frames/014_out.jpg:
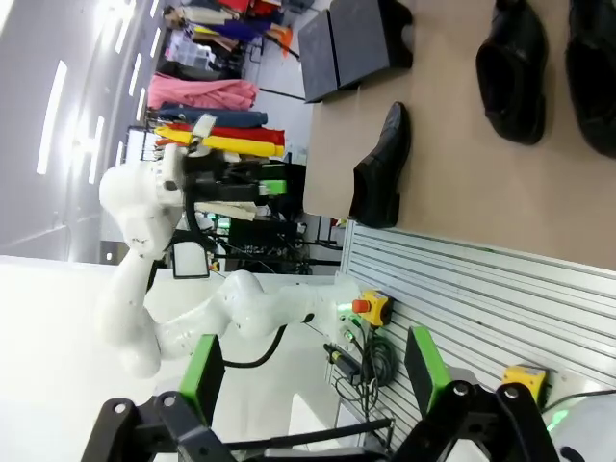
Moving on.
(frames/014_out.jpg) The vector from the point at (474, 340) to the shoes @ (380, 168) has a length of 41 cm.
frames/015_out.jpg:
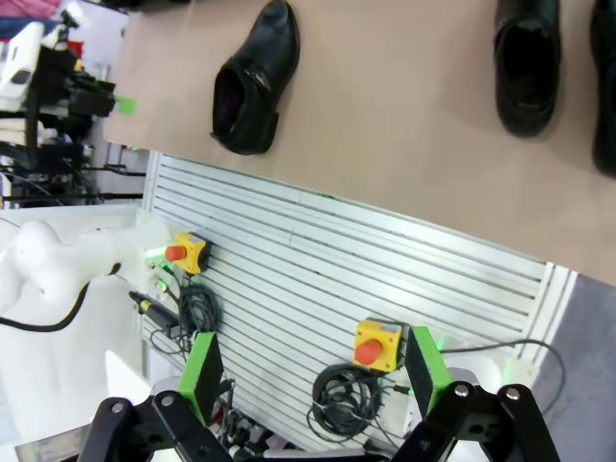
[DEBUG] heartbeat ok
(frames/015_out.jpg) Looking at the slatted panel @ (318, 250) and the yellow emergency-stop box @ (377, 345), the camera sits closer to the yellow emergency-stop box.
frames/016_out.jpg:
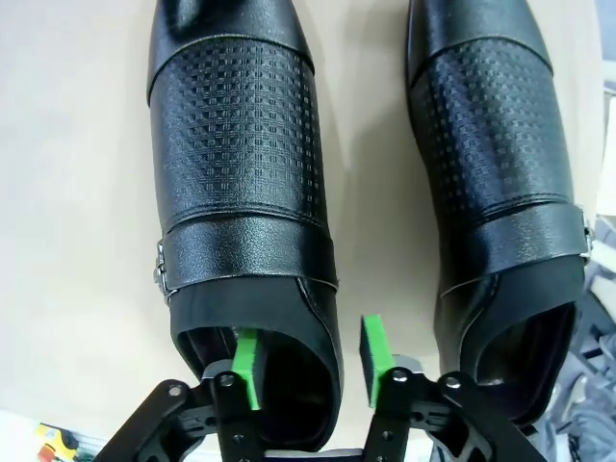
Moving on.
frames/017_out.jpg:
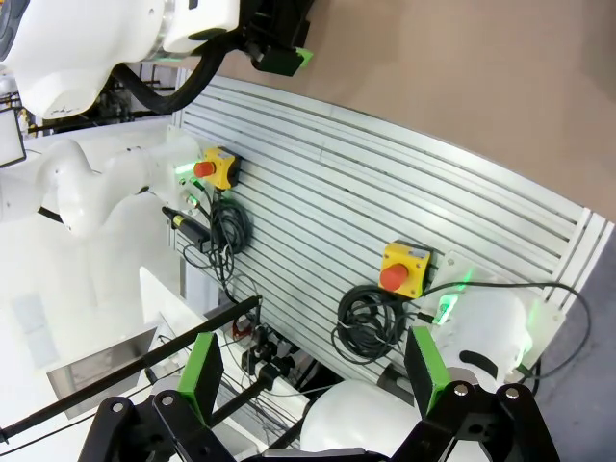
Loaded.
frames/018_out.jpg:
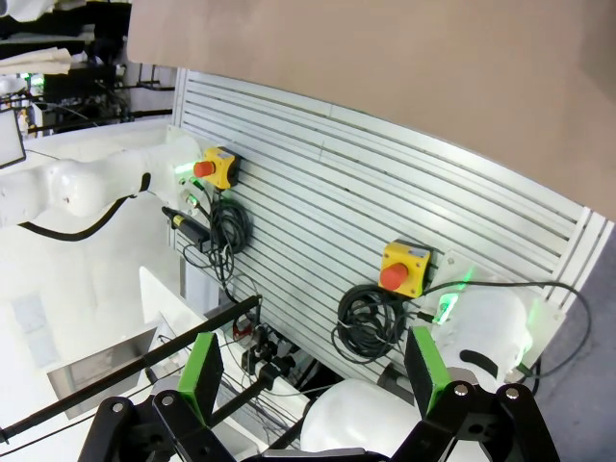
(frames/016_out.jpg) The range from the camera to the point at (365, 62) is 17 cm.
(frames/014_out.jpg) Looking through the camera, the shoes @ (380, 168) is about 67 cm away.
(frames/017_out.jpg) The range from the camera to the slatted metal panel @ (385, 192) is 62 cm.
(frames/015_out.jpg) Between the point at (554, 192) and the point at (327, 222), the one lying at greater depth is the point at (327, 222).
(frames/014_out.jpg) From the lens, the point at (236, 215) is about 210 cm away.
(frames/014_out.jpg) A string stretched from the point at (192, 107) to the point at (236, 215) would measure 74 cm.
